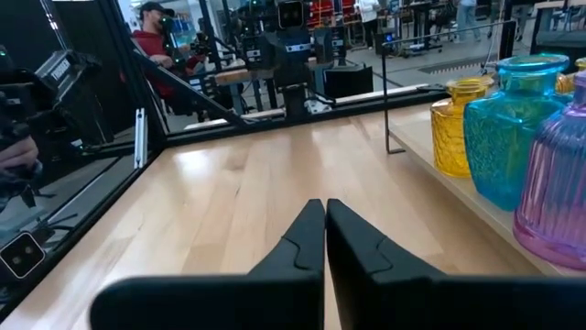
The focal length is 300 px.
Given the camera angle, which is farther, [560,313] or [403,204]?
[403,204]

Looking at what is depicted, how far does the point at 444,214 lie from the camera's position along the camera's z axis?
0.347 meters

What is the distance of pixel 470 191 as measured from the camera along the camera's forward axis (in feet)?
1.009

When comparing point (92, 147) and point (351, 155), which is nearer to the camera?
point (351, 155)

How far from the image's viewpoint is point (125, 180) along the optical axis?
24.18 inches

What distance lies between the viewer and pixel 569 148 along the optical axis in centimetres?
18.5

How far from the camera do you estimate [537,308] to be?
3.7 centimetres

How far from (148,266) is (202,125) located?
519 mm

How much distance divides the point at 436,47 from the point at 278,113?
436.9cm

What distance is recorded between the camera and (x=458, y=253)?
291 millimetres

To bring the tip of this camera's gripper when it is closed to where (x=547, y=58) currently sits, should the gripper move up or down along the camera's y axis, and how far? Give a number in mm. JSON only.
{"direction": "up", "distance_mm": 102}

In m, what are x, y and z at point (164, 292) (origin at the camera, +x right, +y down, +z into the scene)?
(-0.015, 0.015, 0.036)

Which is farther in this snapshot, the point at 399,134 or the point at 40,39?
the point at 40,39

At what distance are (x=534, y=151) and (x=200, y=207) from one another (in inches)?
16.08

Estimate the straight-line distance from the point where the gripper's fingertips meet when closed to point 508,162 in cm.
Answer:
21.8

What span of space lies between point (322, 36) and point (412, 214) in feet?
1.064

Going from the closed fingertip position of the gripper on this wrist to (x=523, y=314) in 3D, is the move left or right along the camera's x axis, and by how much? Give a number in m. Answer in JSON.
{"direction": "right", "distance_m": 0.019}

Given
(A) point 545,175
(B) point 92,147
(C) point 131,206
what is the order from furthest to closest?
(B) point 92,147 → (C) point 131,206 → (A) point 545,175

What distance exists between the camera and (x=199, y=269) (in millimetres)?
336

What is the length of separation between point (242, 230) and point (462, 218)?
264mm

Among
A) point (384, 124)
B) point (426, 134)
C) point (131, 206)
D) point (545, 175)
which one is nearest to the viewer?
point (545, 175)

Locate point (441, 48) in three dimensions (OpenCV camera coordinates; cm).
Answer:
(215.2, -170.0, 426.0)

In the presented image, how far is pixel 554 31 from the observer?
283.3 centimetres

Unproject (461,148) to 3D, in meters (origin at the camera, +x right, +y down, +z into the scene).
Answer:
(0.184, -0.019, 0.322)

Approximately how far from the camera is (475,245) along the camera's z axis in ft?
0.975

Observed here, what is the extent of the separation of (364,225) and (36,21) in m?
3.323

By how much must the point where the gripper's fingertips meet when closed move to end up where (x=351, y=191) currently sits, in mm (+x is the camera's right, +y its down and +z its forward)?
(74, 17, 318)
